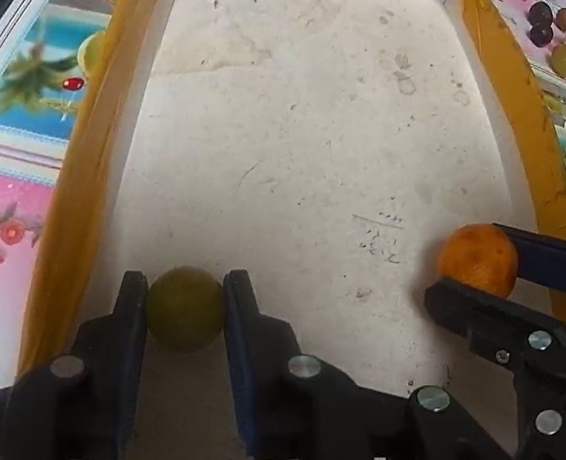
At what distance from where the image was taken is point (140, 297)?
0.345 feet

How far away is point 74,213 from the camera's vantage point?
0.10 metres

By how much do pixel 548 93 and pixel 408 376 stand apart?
0.757 feet

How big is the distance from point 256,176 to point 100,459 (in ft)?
0.38

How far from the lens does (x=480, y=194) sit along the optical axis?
19.1 cm

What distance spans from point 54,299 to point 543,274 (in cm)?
16.3

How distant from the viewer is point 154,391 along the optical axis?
0.12 meters

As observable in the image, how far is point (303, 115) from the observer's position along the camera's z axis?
0.18 meters

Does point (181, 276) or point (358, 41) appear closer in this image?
point (181, 276)

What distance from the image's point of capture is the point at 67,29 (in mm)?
172

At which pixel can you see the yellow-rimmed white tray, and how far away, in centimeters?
[105, 83], 11.4 centimeters

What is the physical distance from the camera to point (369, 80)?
0.20 m

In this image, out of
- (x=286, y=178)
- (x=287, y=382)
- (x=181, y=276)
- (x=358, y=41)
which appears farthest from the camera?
(x=358, y=41)

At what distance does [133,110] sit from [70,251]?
7.3 cm

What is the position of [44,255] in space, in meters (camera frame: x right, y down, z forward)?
(-0.054, 0.007, 0.088)

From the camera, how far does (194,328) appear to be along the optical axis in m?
0.12

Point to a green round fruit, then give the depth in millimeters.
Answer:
(184, 307), 113 millimeters

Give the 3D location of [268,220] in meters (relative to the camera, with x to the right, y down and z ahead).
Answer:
(-0.005, -0.003, 0.156)
